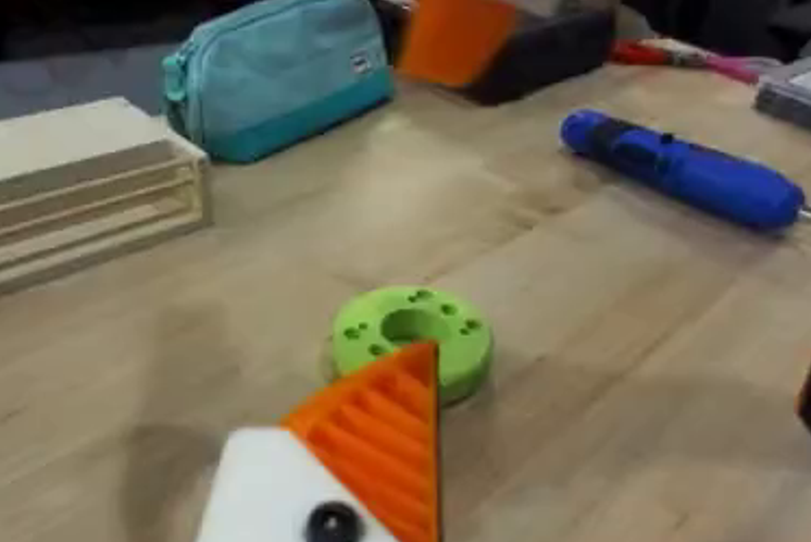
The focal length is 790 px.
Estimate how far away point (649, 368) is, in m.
0.466
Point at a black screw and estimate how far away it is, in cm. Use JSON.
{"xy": [331, 523], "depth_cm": 13.9}
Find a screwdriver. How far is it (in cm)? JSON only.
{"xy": [722, 183], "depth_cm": 60.9}
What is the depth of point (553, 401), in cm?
43.3
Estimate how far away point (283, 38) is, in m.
0.617
